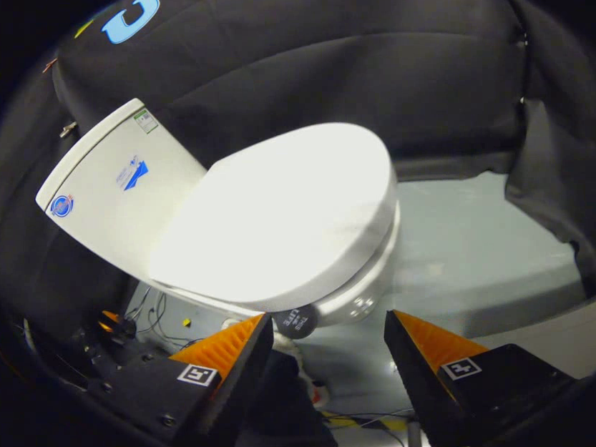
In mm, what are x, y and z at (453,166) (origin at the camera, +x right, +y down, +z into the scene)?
(452, -195, 559)

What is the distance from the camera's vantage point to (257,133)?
683 mm

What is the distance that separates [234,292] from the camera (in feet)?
0.68

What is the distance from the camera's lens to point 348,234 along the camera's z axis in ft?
0.58

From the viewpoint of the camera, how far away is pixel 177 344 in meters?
0.74

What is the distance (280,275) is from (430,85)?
60.3cm

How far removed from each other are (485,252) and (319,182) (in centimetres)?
43.1

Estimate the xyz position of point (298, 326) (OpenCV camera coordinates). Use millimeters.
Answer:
(-2, 104, 190)

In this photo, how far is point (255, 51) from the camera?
0.43 meters

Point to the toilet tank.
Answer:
(111,187)

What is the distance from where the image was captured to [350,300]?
0.20m

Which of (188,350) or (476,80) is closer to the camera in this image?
(188,350)

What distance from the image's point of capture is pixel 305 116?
1.964 ft

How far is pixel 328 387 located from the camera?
37.9cm

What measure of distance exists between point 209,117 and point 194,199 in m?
0.41

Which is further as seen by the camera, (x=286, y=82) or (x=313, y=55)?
(x=286, y=82)

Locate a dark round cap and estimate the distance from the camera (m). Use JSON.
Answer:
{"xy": [295, 322], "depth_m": 0.191}

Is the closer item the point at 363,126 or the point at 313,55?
the point at 313,55

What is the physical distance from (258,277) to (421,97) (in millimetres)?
602
